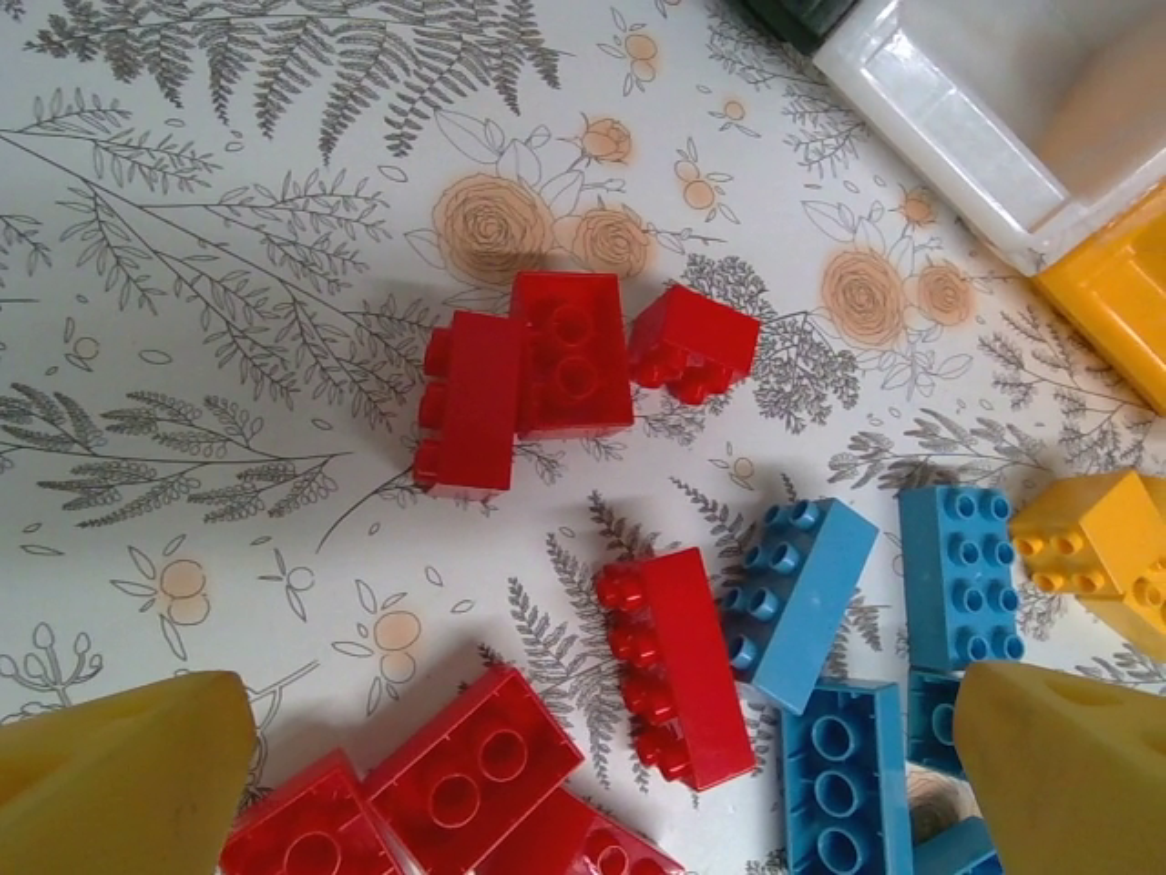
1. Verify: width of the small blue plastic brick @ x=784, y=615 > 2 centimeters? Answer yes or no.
yes
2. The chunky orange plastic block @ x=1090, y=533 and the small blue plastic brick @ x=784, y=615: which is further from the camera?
Probably the chunky orange plastic block.
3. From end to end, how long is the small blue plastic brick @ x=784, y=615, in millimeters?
It's about 61 millimeters long.
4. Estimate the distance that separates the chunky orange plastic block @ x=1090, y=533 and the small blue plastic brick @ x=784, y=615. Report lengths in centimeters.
Just about 13.3 centimeters.
